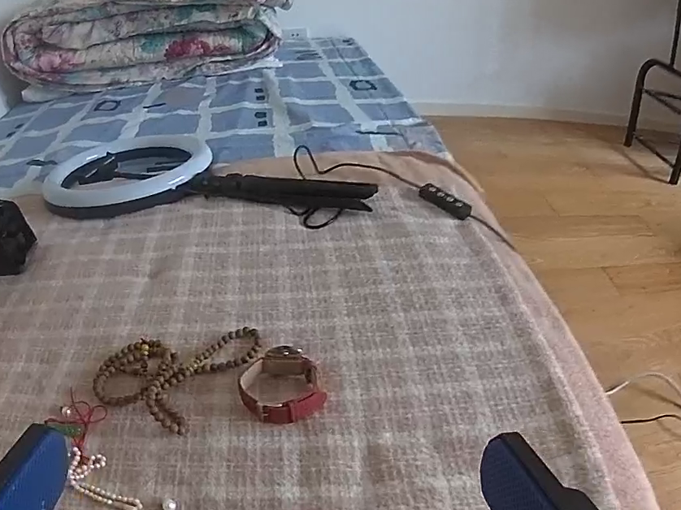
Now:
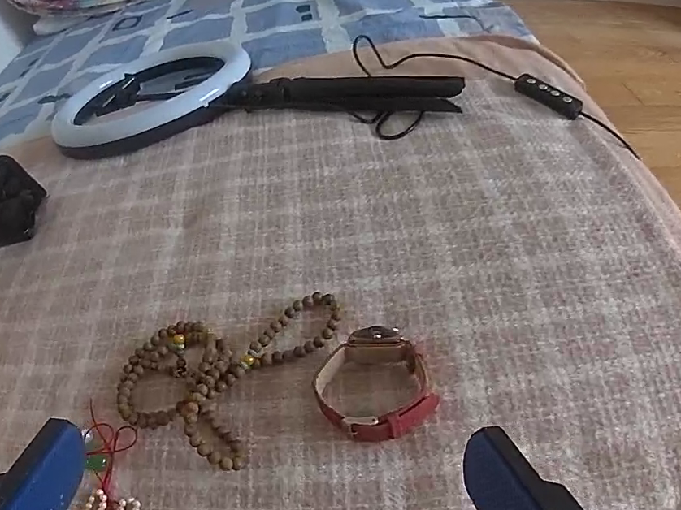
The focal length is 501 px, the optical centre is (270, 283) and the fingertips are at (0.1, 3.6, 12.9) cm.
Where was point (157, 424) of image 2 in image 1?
[123, 404]
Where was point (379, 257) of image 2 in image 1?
[293, 308]
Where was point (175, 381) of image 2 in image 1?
[138, 378]
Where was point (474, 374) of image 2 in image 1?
[353, 385]
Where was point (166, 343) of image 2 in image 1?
[133, 353]
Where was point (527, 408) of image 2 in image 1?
[391, 409]
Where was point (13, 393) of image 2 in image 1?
[5, 382]
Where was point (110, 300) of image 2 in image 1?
[89, 322]
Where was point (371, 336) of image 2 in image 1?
[281, 353]
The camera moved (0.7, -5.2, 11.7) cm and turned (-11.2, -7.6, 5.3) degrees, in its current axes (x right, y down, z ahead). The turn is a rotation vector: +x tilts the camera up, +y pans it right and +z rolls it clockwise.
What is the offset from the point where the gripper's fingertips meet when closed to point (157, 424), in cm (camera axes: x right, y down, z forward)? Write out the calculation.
Match in image 1: (123, 404)
Lens distortion: small
Without the rotation = (123, 404) rotated by (11.2, 7.6, -5.3) degrees = (203, 311)
Disparity in y = 311 − 424 = -113 px
Pixels from centre = 311 − 283 = 28 px
Depth = (focal length × move down − pixels from centre × move ahead) ÷ disparity = (501 × (-5.2) − 28 × 11.7) ÷ (-113) = (-2605.2 − 327.6) ÷ (-113) = -2932.8 ÷ (-113) = 26.0 cm
Right of the camera ≈ -6.1 cm
Down from the camera ≈ 7.7 cm
Offset = (right, down, depth) − fingertips = (-6.1, 7.7, 26.0) − (0.1, 3.6, 12.9) = (-6.2, 4.1, 13.1) cm
If I closed now, would that point be between the fingertips? no
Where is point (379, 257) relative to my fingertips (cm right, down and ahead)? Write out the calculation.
Match in image 1: (293, 308)
Lens distortion: small
Without the rotation = (293, 308) rotated by (11.2, 7.6, -5.3) degrees = (359, 204)
Disparity in y = 204 − 257 = -53 px
Pixels from centre = 204 − 283 = -79 px
Depth = (focal length × move down − pixels from centre × move ahead) ÷ disparity = (501 × (-5.2) − (-79) × 11.7) ÷ (-53) = (-2605.2 − (-924.3)) ÷ (-53) = -1680.9 ÷ (-53) = 31.7 cm
Right of the camera ≈ 7.1 cm
Down from the camera ≈ -1.6 cm
Offset = (right, down, depth) − fingertips = (7.1, -1.6, 31.7) − (0.1, 3.6, 12.9) = (7.0, -5.2, 18.8) cm
If I closed now, would that point be between the fingertips? no
